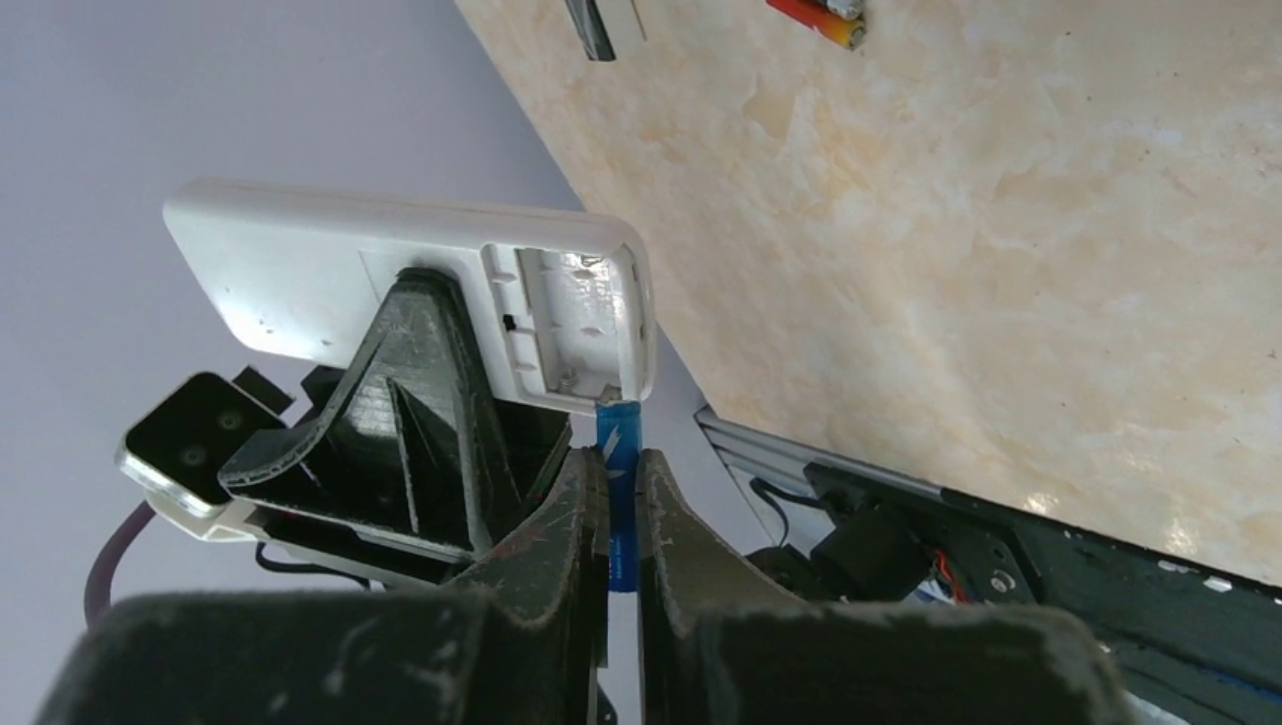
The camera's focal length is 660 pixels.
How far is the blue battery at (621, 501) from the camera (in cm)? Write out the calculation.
Physical span ≈ 3.9 cm
Endpoints: (617, 401), (625, 591)
Apparent span = √((625 - 617)² + (591 - 401)²) = 190 px
Distance = focal length · physical span / apparent span = 660 · 3.9 / 190 = 13.5 cm
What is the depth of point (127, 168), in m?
0.542
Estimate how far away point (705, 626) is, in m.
0.035
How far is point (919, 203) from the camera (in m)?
0.270
